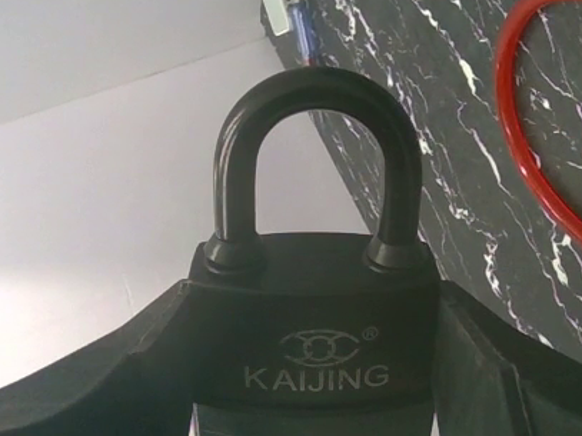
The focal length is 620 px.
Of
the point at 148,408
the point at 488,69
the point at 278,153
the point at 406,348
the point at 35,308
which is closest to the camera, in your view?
the point at 148,408

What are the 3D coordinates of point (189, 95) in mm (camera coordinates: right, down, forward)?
(-149, -183, 929)

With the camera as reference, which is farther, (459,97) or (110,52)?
(110,52)

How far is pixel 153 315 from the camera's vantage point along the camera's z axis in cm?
11.9

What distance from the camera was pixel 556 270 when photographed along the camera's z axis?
1.471 ft

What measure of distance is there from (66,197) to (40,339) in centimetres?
19.2

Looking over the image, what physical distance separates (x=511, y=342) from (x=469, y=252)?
1.597 ft

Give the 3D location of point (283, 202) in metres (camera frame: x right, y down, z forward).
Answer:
(-0.009, -0.023, 0.887)

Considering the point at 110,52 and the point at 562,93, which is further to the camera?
the point at 110,52

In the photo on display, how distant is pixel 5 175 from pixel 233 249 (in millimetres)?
830

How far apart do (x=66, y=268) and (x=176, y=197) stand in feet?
0.561

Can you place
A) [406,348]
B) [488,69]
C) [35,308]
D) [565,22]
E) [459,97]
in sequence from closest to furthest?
[406,348] → [565,22] → [488,69] → [459,97] → [35,308]

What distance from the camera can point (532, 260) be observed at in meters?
0.476

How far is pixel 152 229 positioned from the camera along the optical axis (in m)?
0.860

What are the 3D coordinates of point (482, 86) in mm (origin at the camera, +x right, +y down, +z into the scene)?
(141, -97, 447)

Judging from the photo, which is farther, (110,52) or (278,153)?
(278,153)

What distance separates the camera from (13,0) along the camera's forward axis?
0.704m

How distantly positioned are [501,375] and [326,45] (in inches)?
26.10

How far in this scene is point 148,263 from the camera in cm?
84.5

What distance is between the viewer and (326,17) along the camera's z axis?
2.227 ft

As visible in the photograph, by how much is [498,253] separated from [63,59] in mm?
613

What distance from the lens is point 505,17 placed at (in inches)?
15.56

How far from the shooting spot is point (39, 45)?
0.782 meters
